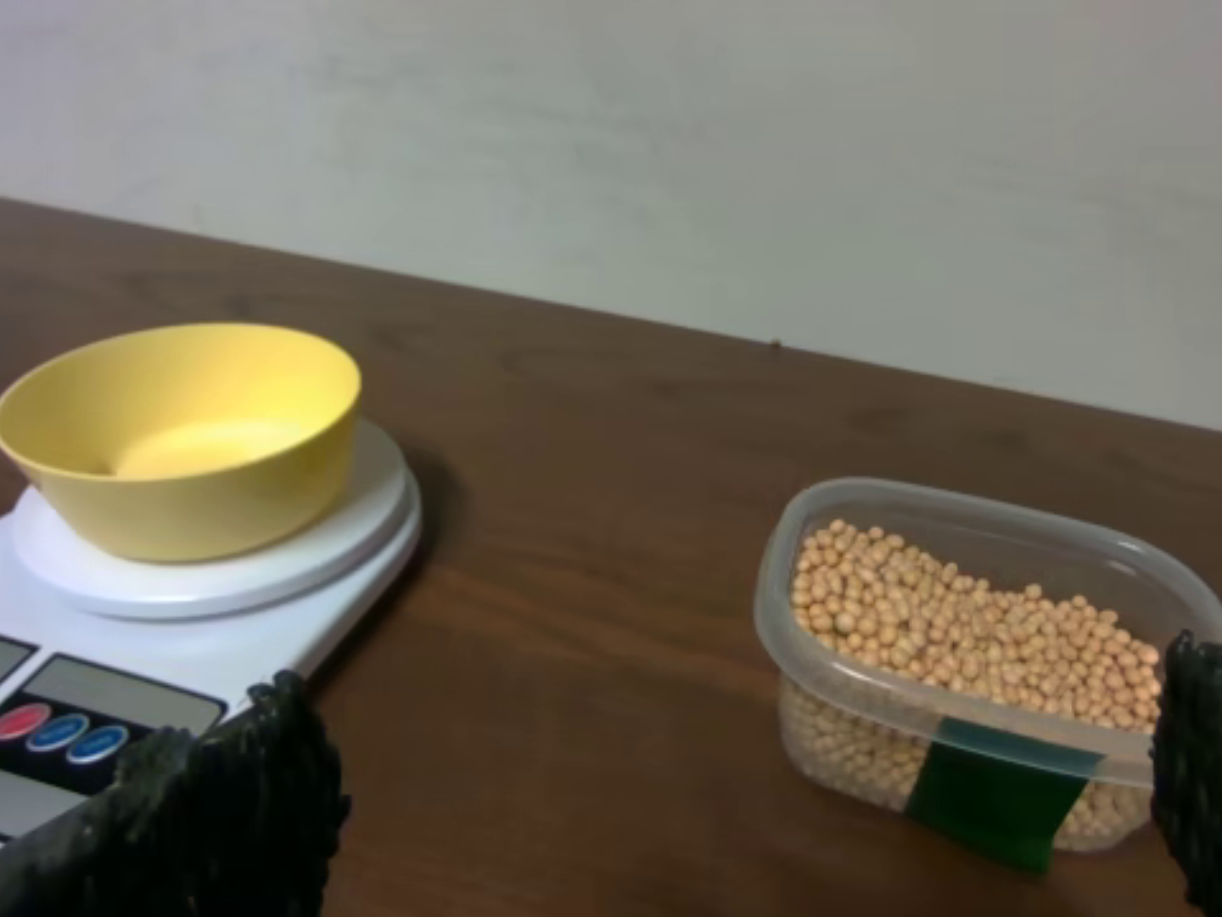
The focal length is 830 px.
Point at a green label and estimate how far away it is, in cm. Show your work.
Pixel: (996, 803)
Edges: (926, 761), (1064, 814)
Size in the image = sqrt((1064 - 926)**2 + (814 - 761)**2) = 148 px
Actual size ~ 4.5 cm
Distance = focal length * actual size / size in the image = 830 * 4.5 / 148 = 25.2 cm
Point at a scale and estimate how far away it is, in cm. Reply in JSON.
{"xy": [85, 648], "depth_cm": 27.7}
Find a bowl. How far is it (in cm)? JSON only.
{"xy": [176, 431], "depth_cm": 34.1}
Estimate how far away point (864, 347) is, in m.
0.599
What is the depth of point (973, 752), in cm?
23.3
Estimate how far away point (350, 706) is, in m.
0.297
